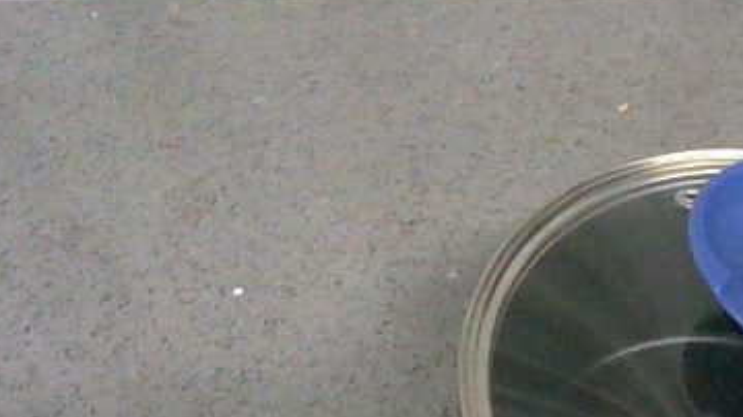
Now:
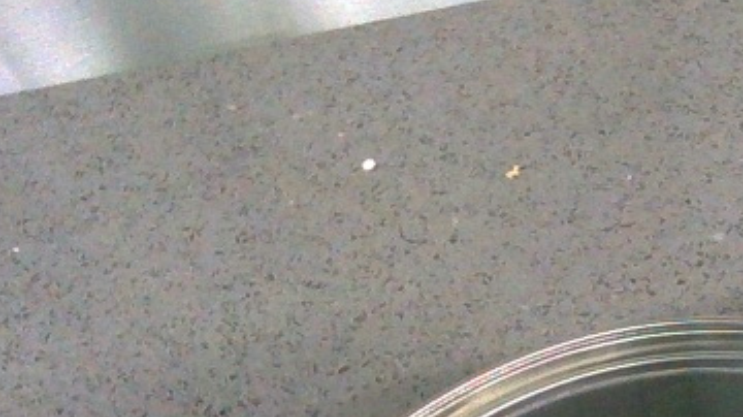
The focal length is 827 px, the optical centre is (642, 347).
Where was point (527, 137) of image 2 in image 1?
[634, 87]
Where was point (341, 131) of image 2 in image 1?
[496, 60]
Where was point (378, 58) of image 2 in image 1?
[524, 17]
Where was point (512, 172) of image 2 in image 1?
[623, 107]
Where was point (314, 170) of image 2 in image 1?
[476, 83]
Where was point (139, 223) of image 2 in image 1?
[348, 97]
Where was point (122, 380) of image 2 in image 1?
[342, 192]
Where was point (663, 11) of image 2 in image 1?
[739, 20]
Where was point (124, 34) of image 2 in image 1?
out of view
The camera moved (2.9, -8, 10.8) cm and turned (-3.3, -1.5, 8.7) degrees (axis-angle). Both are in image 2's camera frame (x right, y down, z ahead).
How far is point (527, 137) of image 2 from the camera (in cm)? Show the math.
Same point in image 1: (634, 87)
Lens distortion: small
With the camera's turn undone = (634, 87) rotated by (3.3, 1.5, -8.7) degrees = (612, 37)
Shift in y = 37 - 137 = -100 px
Pixels from centre = 37 - 347 = -310 px
Depth = (focal length * move down - pixels from centre * move ahead) / shift = (827 * (-8) - (-310) * 10.8) / (-100) = (-6616 - (-3348)) / (-100) = -3268 / (-100) = 32.7 cm
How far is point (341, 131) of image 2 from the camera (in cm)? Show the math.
Same point in image 1: (496, 60)
Lens distortion: small
With the camera's turn undone = (496, 60) rotated by (3.3, 1.5, -8.7) degrees = (469, 32)
Shift in x = 469 - 341 = 128 px
Pixels from centre = 469 - 642 = -173 px
Depth = (focal length * move right - pixels from centre * move ahead) / shift = (827 * 2.9 - (-173) * 10.8) / 128 = (2398.3 - (-1868.4)) / 128 = 4266.7 / 128 = 33.3 cm
